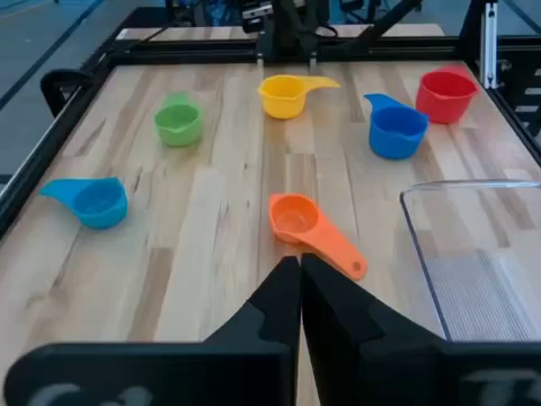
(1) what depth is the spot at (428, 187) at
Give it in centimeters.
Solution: The spot at (428, 187) sits about 49.4cm away.
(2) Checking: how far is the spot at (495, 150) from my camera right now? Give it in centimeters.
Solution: The spot at (495, 150) sits about 55.1cm away.
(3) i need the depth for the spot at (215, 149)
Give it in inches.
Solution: The depth is 22.1in.
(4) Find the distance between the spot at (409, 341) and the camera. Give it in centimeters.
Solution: It's about 5.8cm away.
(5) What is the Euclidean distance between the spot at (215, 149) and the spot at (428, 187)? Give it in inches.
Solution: Estimated: 12.3in.
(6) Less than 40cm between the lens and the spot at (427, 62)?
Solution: No
